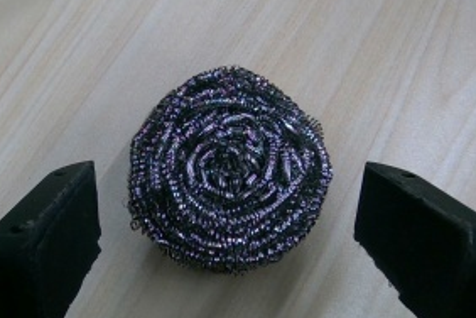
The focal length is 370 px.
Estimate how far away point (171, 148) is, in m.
0.099
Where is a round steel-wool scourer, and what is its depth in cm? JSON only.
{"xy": [232, 176], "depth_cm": 9.5}
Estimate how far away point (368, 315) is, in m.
0.124
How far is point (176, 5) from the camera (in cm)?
15.4
